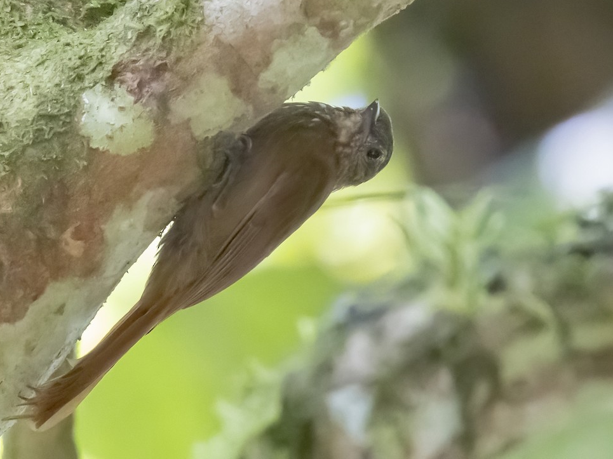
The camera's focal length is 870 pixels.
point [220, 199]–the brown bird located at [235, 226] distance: 1.0 centimetres
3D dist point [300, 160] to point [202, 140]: 3.9 centimetres
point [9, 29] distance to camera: 25.9 centimetres
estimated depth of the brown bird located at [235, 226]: 25.9 centimetres
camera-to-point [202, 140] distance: 23.9 centimetres
